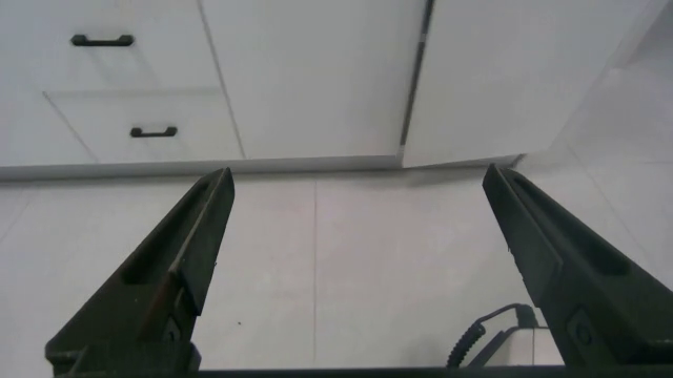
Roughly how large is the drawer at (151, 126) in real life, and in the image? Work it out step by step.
Physical size: about 35.9 cm
Endpoints: (72, 128), (232, 125)
Size in pixels = sqrt((232 - 72)^2 + (128 - 125)^2) = 160 px
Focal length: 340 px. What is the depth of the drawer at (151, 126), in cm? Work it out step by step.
Depth = focal length * physical size / size in pixels = 340 * 35.9 / 160 = 76.3 cm
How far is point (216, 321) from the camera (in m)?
0.721
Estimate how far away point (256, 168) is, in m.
0.955
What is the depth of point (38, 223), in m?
0.863
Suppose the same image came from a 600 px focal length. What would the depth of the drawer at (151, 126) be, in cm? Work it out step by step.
Depth = focal length * physical size / size in pixels = 600 * 35.9 / 160 = 134.6 cm
